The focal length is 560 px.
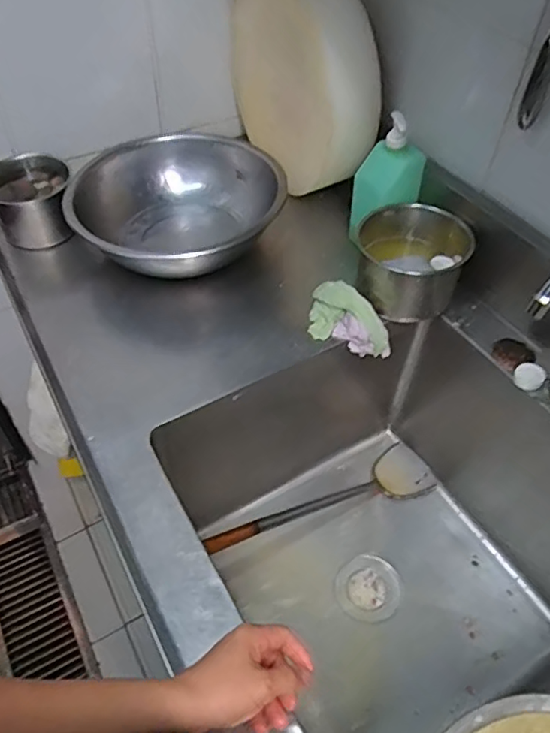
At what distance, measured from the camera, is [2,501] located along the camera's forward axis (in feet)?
5.39

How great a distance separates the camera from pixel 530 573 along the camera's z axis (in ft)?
3.29

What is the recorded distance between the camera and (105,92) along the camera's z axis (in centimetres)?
127.4

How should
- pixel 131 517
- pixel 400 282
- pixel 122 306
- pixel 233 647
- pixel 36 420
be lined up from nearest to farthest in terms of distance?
pixel 233 647
pixel 131 517
pixel 400 282
pixel 122 306
pixel 36 420

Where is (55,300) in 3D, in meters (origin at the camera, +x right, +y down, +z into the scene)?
(-0.388, -0.117, 0.975)

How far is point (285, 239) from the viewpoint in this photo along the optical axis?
42.12 inches

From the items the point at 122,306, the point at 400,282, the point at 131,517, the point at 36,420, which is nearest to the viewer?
the point at 131,517

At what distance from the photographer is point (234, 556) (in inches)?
40.07

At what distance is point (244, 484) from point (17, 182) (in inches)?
30.10

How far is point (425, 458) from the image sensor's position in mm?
1163

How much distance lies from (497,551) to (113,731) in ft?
2.74

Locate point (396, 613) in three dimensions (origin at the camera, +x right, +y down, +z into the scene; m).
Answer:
(0.209, 0.427, 0.959)

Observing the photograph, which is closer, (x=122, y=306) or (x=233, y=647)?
(x=233, y=647)

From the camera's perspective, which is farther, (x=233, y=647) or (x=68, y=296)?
(x=68, y=296)

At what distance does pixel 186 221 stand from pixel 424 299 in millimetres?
489

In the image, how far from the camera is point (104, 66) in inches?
47.99

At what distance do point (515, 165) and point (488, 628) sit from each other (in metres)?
0.74

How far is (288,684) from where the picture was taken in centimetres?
48.7

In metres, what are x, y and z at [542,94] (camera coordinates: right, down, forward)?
(0.335, -0.342, 0.727)

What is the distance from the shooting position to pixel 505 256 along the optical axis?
0.91m

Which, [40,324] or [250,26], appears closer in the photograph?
[40,324]

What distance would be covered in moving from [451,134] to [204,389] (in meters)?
0.62

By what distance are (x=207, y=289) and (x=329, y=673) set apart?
2.196 feet
